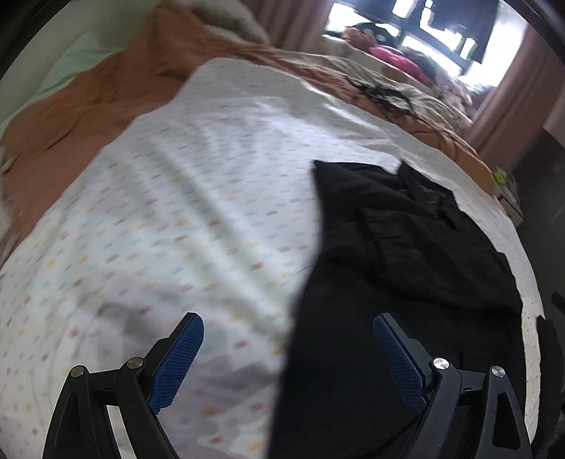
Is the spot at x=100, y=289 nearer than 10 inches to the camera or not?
yes
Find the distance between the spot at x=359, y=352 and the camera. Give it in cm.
18.7 centimeters
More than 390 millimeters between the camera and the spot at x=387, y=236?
no
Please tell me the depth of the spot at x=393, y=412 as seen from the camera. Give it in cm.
14.2 centimeters
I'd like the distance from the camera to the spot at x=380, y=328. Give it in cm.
9.9 centimeters
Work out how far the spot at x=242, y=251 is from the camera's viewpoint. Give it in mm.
235 millimeters
